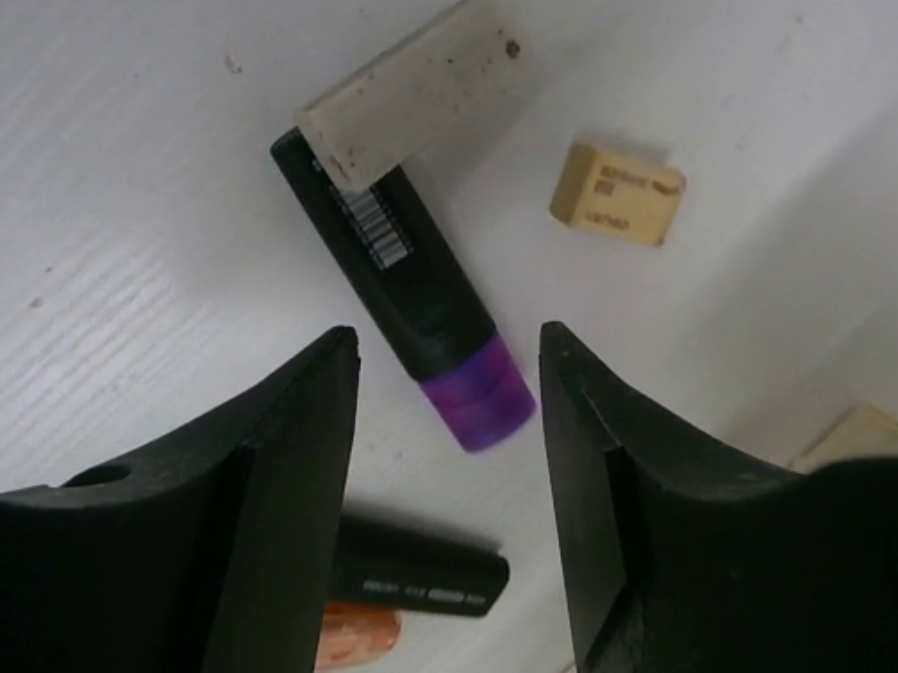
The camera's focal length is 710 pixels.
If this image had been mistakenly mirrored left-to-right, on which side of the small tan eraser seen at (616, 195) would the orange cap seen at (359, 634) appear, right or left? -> right
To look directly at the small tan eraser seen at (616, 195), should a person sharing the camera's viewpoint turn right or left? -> right
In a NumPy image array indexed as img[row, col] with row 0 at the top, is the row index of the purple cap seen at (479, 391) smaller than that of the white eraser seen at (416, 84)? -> no
